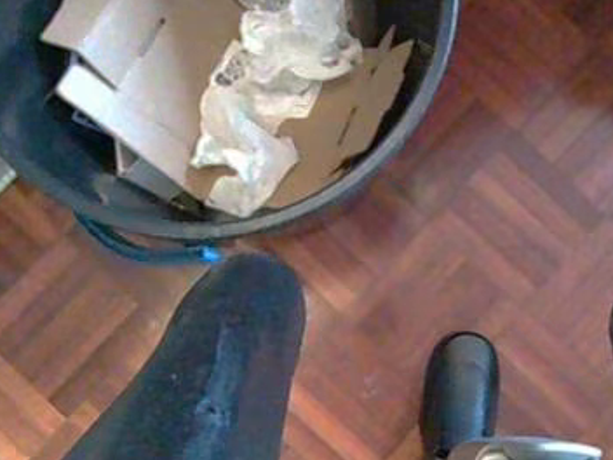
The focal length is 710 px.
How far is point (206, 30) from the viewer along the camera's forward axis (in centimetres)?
59.8

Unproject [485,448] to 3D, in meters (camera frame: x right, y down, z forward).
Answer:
(0.084, 0.104, 0.324)

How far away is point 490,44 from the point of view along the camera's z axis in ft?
2.297

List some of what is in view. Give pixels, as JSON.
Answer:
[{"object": "bin", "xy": [424, 33]}]

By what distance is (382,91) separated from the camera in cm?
52.5

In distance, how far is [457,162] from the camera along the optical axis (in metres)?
0.688

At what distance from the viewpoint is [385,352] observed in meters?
0.672

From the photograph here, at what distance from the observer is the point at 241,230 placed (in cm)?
42.2

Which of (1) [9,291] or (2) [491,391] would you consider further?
(1) [9,291]

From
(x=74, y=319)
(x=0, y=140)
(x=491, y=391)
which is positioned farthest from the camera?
(x=74, y=319)

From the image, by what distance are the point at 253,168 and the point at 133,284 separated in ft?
0.795

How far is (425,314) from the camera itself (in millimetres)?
672

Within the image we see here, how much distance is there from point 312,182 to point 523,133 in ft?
0.846

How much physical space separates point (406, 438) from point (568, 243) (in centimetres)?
24.6

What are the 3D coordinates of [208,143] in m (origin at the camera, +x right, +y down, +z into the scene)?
(-0.075, -0.067, 0.572)

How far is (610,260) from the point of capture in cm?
65.9

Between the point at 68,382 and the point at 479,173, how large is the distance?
0.447 meters

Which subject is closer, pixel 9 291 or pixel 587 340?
pixel 587 340
